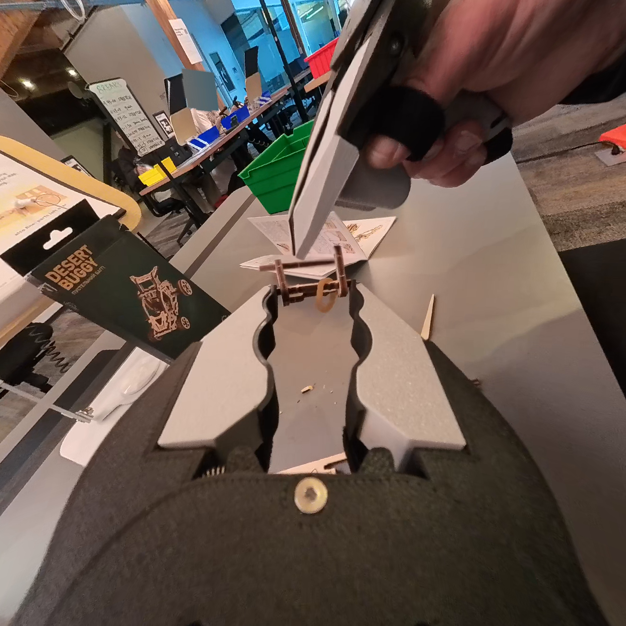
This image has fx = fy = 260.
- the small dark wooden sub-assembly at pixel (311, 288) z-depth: 144 millimeters
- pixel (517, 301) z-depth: 212 millimeters
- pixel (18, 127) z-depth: 4388 millimeters
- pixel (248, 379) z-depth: 78 millimeters
